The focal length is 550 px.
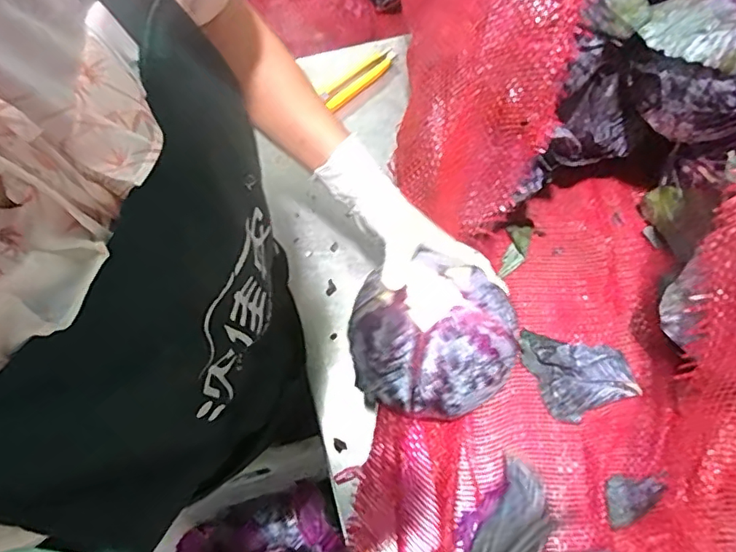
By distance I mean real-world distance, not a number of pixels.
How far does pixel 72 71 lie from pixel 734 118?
49.5 cm

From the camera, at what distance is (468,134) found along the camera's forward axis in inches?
19.29

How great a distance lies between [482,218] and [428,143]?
0.086 metres

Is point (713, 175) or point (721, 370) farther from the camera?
point (713, 175)

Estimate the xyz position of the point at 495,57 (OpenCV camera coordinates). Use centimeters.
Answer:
(10.8, -18.5, 46.2)

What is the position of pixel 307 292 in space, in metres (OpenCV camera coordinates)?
(-0.064, 0.017, 0.569)

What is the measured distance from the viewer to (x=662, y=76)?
46.4 centimetres

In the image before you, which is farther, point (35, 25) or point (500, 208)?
point (500, 208)

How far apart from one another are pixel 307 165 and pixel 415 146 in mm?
110

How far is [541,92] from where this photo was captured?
0.453 metres

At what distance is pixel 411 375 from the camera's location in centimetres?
41.5

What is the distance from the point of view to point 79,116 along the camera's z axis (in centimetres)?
21.3

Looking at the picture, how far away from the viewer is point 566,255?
1.935ft

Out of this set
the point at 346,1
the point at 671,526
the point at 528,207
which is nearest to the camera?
the point at 671,526

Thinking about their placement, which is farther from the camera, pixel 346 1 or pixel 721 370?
pixel 346 1

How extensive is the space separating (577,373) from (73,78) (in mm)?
483

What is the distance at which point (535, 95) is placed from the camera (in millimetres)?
455

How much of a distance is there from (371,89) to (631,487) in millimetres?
534

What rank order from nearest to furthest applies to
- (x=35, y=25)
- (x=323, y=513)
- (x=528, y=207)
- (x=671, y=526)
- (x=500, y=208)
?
(x=35, y=25), (x=671, y=526), (x=500, y=208), (x=528, y=207), (x=323, y=513)

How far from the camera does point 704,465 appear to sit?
363 millimetres

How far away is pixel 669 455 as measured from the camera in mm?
493

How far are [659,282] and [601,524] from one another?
0.254 m

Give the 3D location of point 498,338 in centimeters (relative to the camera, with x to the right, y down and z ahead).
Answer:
(10.0, 4.8, 41.8)
